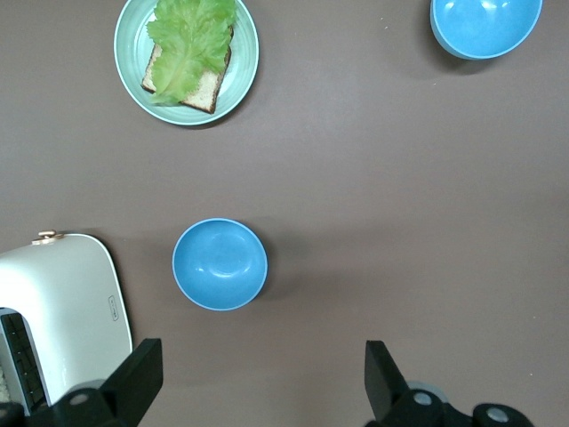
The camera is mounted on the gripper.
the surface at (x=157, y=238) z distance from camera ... 21.1 inches.
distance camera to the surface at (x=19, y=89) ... 19.9 inches.
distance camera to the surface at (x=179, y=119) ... 19.4 inches.
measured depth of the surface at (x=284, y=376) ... 22.3 inches.
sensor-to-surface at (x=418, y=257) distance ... 20.9 inches.
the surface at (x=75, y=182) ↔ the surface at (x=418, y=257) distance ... 21.3 inches.
